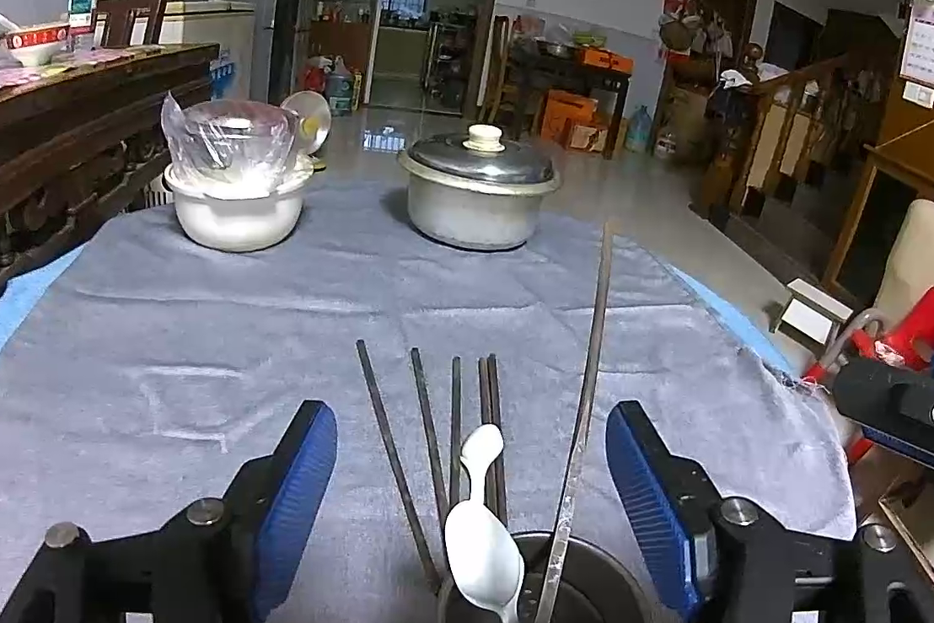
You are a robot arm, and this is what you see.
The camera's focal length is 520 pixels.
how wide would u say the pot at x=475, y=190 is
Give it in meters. 0.197 meters
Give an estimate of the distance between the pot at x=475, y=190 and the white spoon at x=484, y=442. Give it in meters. 0.319 meters
